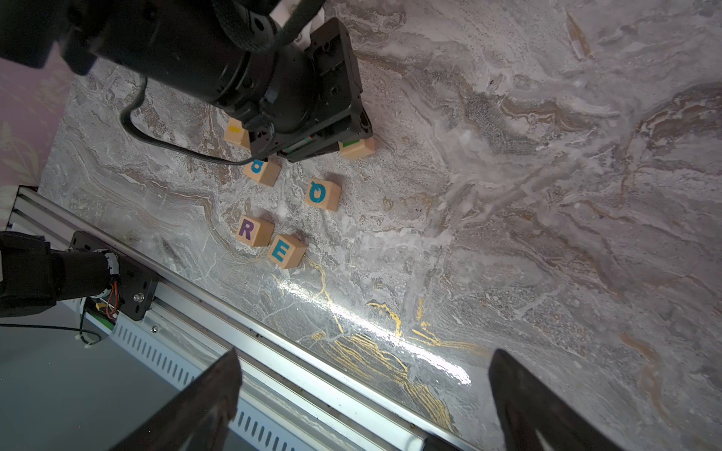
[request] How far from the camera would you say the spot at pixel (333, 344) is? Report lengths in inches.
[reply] about 11.8 in
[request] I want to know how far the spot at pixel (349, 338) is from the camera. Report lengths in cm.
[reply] about 29.5 cm
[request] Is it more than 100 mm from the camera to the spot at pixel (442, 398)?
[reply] yep
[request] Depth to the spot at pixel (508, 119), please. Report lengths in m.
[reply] about 0.269 m
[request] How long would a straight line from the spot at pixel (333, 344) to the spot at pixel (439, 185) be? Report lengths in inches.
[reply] about 8.3 in
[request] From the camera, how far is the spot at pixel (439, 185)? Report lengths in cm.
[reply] about 28.3 cm
